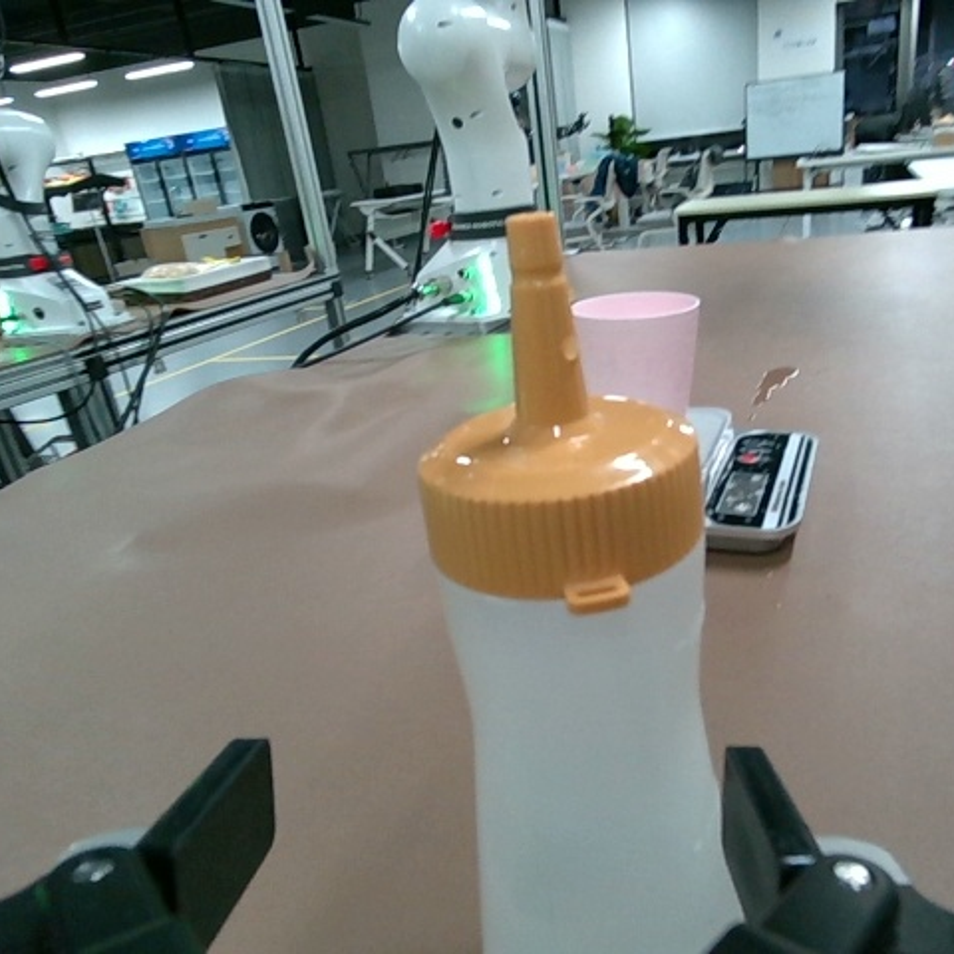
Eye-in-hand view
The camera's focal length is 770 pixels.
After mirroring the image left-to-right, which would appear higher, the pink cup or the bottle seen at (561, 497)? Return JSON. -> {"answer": "the pink cup"}
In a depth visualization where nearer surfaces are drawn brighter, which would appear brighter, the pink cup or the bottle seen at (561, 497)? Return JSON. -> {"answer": "the bottle"}
